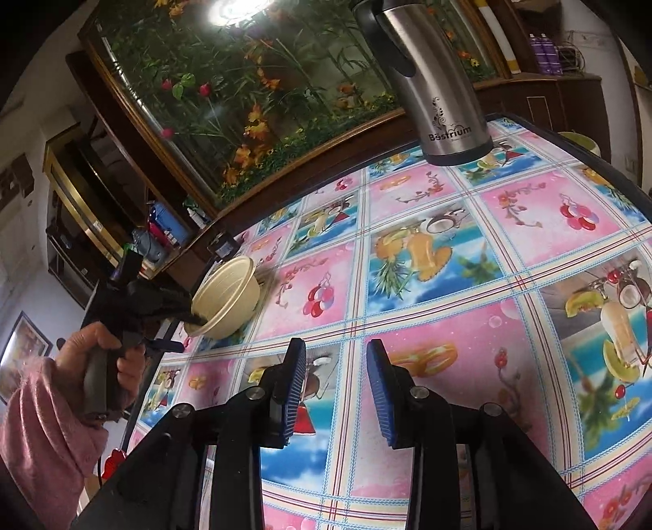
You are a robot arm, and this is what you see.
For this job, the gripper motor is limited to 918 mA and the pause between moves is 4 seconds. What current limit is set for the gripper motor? The gripper motor is limited to 918 mA.
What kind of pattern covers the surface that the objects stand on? Colourful squares with fruit and drinks
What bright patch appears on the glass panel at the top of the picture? A glare of reflected light
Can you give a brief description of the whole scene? A camera between two black gripper jaws looks across a table with a colourful patterned cover, where a metallic flask and a cream-coloured bowl are standing. On the left, a hand with a pink sleeve holds a black device. Behind the table is a wood-framed panel showing plants and flowers.
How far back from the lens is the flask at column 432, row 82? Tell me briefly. Approximately 9.3 inches.
